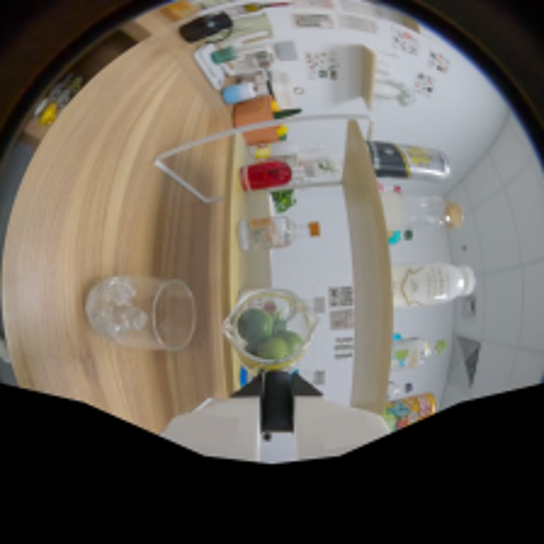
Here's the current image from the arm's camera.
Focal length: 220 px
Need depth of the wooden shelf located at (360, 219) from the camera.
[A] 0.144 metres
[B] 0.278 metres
[B] 0.278 metres
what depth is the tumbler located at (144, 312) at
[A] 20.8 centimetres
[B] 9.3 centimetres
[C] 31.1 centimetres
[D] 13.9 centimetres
[D] 13.9 centimetres
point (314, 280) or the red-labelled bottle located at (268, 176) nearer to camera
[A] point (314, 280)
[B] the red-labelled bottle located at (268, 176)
[B] the red-labelled bottle located at (268, 176)
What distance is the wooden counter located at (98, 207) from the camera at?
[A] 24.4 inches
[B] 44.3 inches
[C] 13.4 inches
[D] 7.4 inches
[D] 7.4 inches
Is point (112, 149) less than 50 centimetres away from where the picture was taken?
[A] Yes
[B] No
[A] Yes
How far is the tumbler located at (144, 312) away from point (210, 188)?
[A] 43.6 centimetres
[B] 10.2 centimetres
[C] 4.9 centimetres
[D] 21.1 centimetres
[A] 43.6 centimetres
